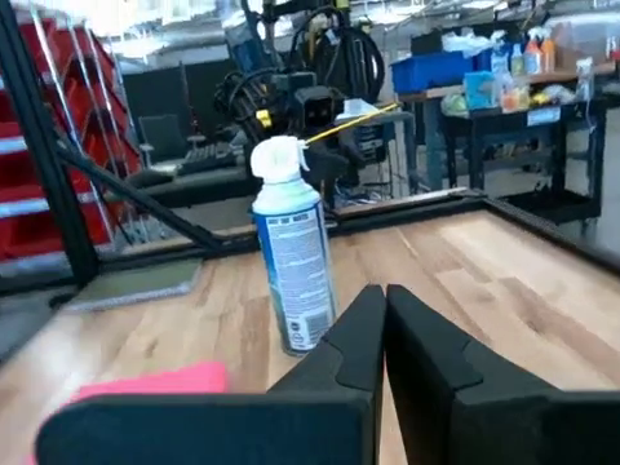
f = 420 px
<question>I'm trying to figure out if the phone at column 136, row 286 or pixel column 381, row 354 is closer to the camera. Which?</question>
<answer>pixel column 381, row 354</answer>
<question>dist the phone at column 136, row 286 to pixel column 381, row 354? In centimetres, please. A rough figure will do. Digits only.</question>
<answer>67</answer>
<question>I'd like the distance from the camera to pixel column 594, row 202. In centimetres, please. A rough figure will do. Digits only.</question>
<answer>237</answer>
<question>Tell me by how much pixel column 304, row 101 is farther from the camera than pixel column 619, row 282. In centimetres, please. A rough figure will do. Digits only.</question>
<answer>11</answer>
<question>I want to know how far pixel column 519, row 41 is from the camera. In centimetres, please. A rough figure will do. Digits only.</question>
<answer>243</answer>
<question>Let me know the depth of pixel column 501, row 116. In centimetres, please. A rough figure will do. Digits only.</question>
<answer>219</answer>
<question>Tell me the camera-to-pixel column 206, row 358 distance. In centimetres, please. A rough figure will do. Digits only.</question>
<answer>46</answer>
